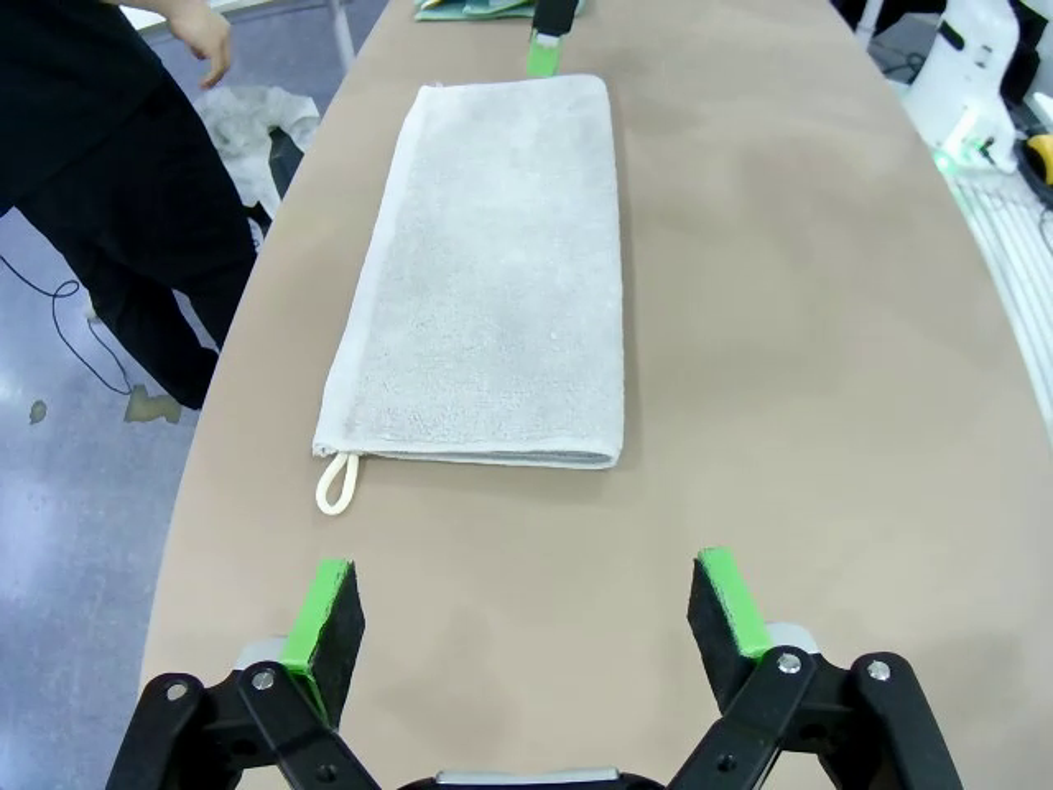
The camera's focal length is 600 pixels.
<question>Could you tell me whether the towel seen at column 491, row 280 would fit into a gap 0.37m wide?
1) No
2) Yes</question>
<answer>2)</answer>
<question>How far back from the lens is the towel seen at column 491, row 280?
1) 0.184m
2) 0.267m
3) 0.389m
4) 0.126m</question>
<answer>3)</answer>
